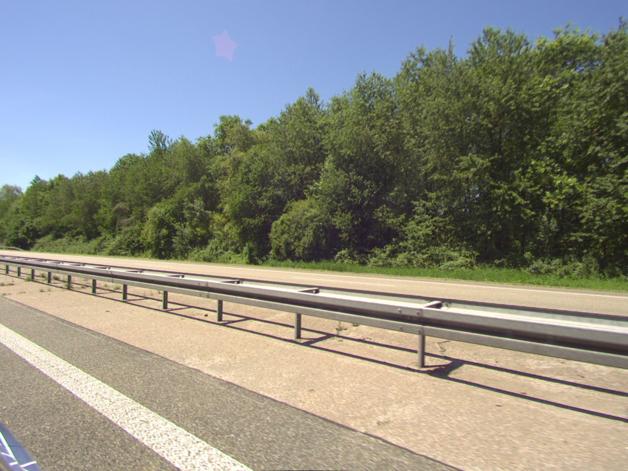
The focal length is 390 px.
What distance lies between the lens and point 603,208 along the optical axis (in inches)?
892

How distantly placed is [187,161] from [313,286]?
41612mm

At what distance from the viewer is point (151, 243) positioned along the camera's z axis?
50.5m

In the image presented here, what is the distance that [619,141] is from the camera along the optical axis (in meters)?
22.4

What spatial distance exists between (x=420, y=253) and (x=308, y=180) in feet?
48.8

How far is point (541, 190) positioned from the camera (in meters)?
25.3

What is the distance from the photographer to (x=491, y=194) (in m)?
25.6

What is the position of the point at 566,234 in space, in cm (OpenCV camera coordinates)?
(1525, -6, 2387)

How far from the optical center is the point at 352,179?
31.3m

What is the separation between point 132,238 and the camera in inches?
2296

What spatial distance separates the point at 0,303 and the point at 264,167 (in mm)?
30066

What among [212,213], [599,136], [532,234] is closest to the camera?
[599,136]

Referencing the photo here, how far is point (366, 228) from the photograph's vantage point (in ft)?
107

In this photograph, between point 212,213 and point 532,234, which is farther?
point 212,213

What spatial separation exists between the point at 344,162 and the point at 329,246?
6919 millimetres

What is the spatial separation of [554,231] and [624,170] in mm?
4848

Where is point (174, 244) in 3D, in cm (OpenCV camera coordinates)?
(-1815, 116, 5047)

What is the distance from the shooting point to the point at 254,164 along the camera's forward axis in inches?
1585

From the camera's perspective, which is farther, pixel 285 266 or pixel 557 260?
pixel 285 266

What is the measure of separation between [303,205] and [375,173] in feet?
21.4

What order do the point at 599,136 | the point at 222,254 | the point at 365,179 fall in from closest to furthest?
the point at 599,136, the point at 365,179, the point at 222,254

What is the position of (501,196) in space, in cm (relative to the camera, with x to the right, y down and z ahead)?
(1215, -243, 2557)

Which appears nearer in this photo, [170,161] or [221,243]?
[221,243]
